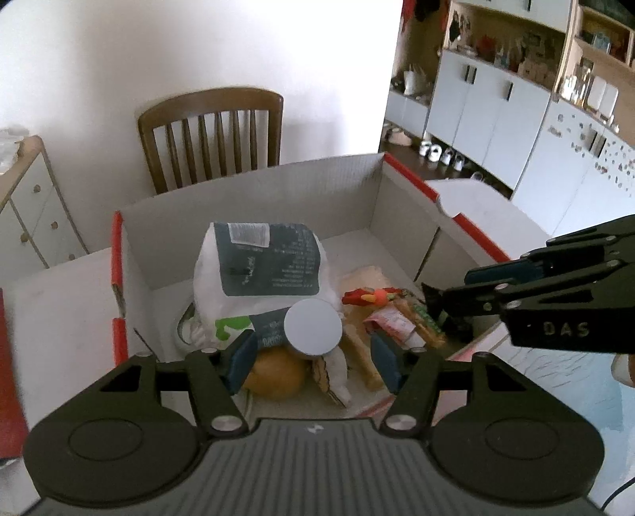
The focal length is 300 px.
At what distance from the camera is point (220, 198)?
0.835ft

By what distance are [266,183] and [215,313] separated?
0.475 ft

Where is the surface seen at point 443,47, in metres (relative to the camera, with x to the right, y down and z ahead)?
(1.048, -1.748, 1.755)

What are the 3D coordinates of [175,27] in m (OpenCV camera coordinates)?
(-0.396, -0.679, 0.576)

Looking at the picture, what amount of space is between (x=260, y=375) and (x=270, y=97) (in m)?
0.847

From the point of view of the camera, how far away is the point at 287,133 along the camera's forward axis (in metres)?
1.018

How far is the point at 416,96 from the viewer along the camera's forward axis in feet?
7.614

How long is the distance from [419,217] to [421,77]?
274.8 centimetres

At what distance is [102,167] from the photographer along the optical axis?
75.3 centimetres

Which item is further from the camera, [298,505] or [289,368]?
[289,368]

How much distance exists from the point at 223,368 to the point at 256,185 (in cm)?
20.1

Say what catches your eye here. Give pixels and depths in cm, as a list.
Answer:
- orange ball (277,373): 19.5 cm
- dark label (261,270): 18.5 cm
- wooden chair (213,101): 77.8 cm
- red-orange toy (368,297): 23.3 cm
- pale round lid (313,327): 18.9 cm

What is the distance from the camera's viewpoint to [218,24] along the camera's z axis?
630 mm

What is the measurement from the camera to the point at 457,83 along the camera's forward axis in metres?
1.817

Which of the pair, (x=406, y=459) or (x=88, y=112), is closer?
(x=406, y=459)

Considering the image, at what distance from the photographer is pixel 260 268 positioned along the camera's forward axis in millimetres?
184

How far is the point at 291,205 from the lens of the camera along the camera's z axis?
297mm

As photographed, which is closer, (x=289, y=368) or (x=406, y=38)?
(x=289, y=368)
